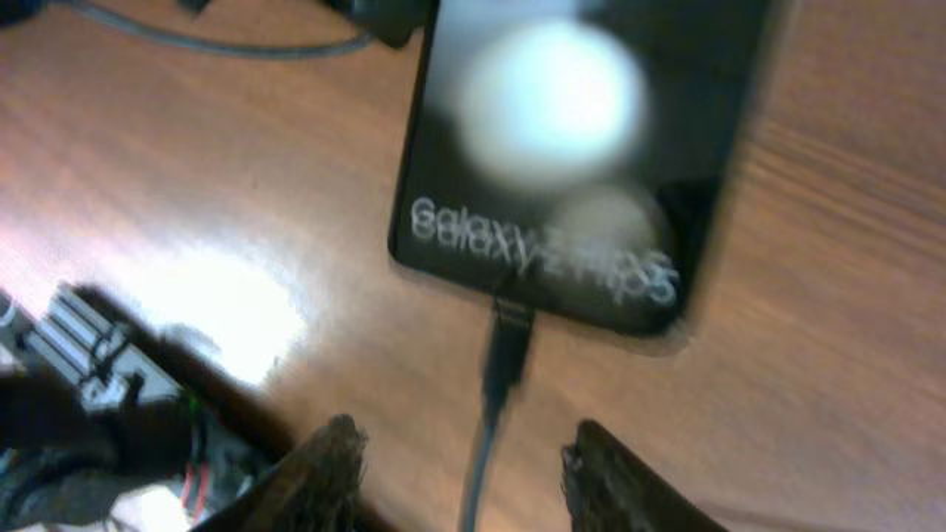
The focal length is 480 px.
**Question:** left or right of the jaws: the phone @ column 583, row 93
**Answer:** Right

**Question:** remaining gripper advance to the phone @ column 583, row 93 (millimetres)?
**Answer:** About 33 millimetres

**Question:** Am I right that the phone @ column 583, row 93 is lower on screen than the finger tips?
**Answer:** No

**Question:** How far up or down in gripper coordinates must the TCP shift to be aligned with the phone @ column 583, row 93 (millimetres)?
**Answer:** 62 millimetres up

